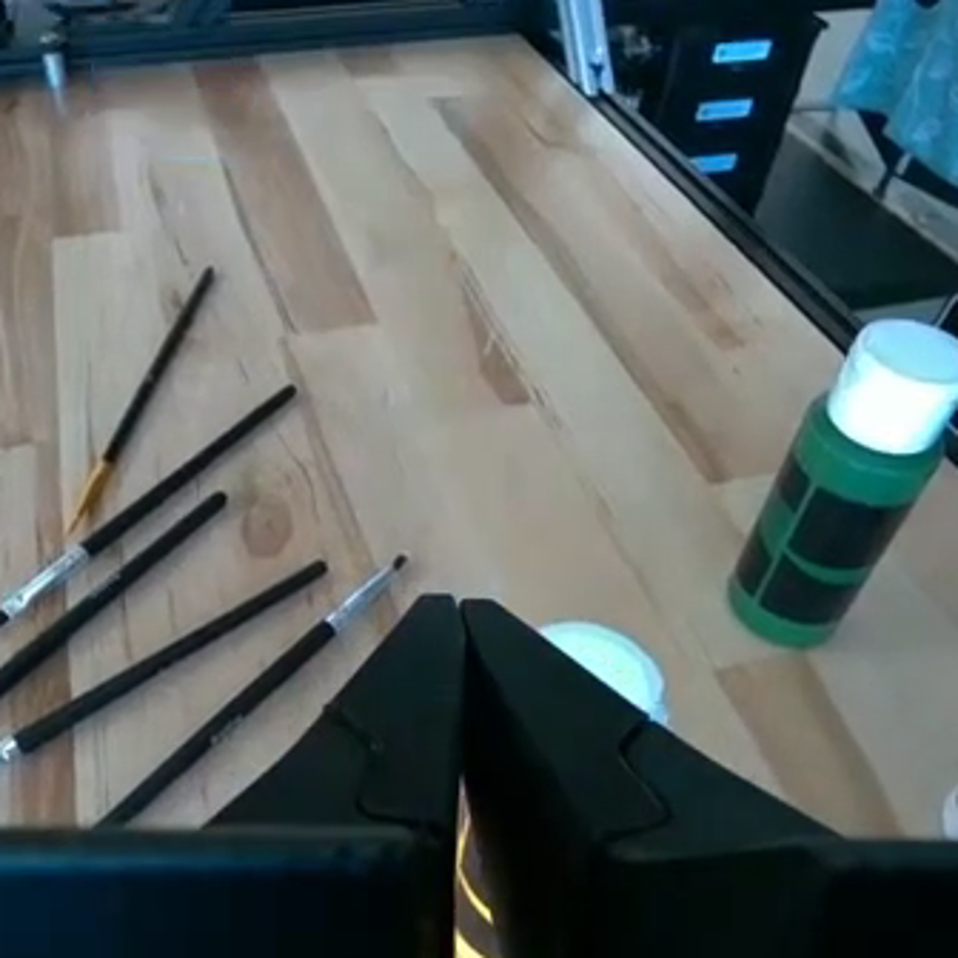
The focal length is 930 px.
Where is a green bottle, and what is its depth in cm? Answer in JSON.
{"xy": [865, 457], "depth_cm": 22.6}
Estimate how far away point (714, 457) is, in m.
0.34
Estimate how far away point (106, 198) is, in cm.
46.0
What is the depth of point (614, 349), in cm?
38.1
